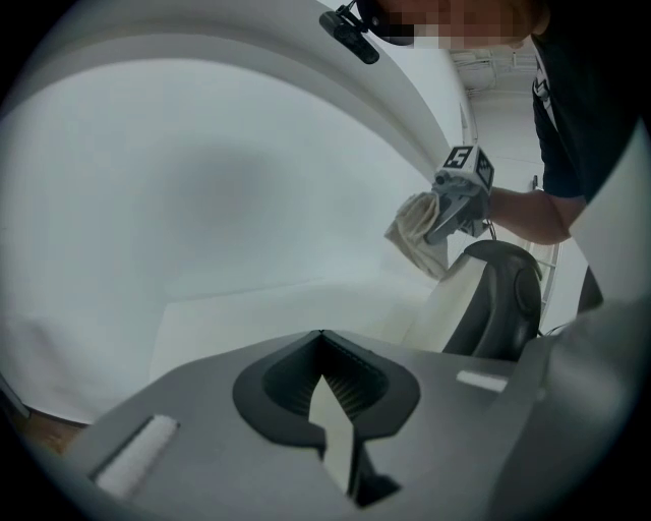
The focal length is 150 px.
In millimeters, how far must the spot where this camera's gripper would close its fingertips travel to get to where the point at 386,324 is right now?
272

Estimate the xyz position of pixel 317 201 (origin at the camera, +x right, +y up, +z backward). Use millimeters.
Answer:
(-21, 154, -404)

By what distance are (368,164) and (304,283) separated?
0.435m

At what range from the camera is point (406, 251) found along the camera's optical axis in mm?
224

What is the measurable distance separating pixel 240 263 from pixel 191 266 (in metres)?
0.113

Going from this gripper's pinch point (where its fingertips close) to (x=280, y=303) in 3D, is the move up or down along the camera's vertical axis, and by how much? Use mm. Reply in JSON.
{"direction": "down", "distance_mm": 50}

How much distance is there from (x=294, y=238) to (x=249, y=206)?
5.61 inches

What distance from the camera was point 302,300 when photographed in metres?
0.358

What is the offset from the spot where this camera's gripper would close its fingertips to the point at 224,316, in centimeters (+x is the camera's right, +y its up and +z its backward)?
(-20.1, -5.9, -14.2)

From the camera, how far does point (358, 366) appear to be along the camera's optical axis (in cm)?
6.9

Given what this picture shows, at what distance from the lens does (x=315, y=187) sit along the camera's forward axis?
1.264ft

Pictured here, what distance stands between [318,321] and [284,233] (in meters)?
0.230

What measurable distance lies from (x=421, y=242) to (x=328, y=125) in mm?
374

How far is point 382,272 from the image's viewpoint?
637 millimetres

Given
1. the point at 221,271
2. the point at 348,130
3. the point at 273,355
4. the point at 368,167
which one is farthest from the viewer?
the point at 368,167

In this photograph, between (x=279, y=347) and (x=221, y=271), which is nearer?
(x=279, y=347)

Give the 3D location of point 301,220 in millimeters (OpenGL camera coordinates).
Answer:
(-63, 101, -399)

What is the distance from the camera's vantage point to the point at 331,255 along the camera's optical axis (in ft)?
1.672

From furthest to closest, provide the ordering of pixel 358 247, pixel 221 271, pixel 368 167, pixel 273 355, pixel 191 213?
1. pixel 358 247
2. pixel 368 167
3. pixel 221 271
4. pixel 191 213
5. pixel 273 355

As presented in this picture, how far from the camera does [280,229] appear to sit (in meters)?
0.374

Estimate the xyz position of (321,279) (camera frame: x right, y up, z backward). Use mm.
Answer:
(-11, -68, -483)

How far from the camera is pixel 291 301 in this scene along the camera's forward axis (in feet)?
1.135

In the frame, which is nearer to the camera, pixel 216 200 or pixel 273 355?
pixel 273 355

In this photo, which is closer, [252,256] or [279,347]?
[279,347]

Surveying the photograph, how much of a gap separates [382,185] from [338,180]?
221mm

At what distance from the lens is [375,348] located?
0.076 metres

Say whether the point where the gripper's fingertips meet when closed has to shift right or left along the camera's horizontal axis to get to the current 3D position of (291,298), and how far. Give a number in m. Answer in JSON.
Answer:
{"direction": "left", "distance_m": 0.090}
